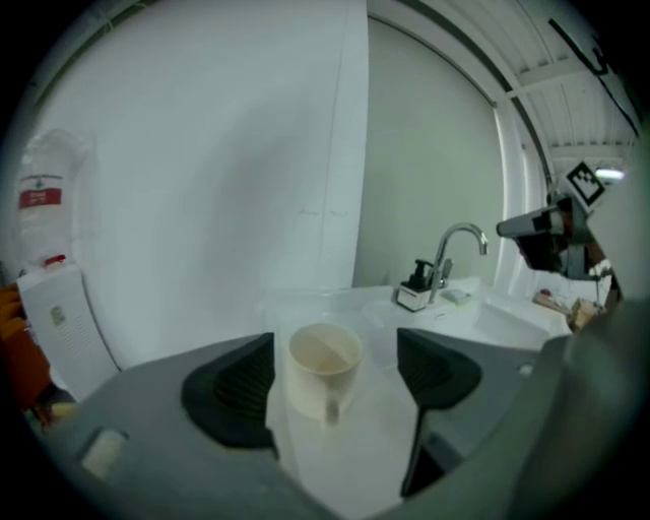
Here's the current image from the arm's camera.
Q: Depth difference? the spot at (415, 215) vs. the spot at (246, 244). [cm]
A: 24.5cm
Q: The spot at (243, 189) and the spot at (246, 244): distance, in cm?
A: 13.1cm
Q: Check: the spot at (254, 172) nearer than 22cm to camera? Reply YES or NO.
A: NO
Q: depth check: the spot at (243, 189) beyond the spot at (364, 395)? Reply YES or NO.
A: YES
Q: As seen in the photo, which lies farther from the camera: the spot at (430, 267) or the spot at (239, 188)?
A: the spot at (430, 267)
